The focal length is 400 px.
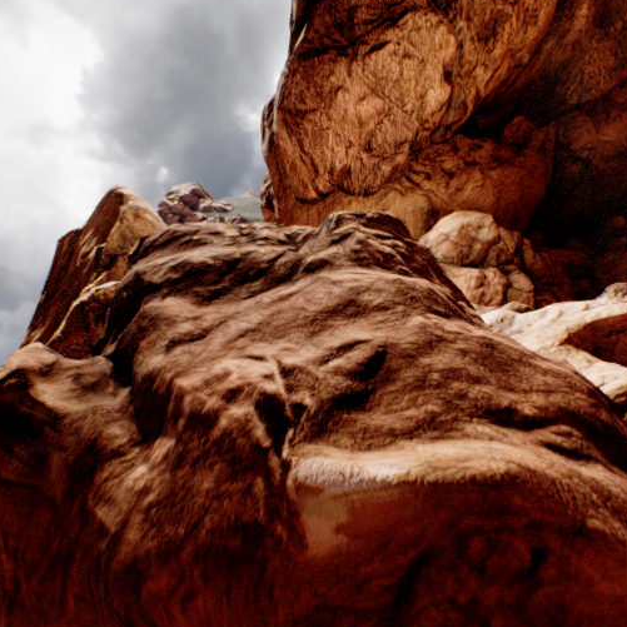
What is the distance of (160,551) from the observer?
232 inches

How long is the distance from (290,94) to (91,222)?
16.6m

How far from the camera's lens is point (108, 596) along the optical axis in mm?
6425

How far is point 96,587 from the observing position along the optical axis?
22.6ft

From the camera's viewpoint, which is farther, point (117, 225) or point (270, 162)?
point (270, 162)

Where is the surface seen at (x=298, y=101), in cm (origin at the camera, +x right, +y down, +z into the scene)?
(-100, -1510, 2920)

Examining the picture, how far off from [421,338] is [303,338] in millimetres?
2267

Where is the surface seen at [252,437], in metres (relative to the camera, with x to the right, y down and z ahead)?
(-0.90, 1.84, 5.95)

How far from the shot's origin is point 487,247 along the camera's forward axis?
1012 inches

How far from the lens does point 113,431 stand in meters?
8.35

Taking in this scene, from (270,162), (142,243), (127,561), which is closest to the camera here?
(127,561)

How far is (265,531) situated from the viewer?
5.22m

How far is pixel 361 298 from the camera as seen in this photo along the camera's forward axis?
910cm

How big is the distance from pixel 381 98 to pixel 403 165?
6.64 metres

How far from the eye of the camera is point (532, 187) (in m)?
33.3

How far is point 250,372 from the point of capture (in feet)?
22.7

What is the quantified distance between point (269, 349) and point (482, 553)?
15.4 ft

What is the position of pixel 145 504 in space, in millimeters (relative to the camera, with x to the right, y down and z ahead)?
(-2701, 3110, 6560)

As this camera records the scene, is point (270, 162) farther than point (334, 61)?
Yes

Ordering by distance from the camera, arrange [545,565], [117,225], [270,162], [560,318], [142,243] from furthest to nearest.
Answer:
[270,162], [117,225], [142,243], [560,318], [545,565]

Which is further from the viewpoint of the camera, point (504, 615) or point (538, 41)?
point (538, 41)

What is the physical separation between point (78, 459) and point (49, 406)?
208 centimetres

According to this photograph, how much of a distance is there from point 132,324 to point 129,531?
17.3 ft
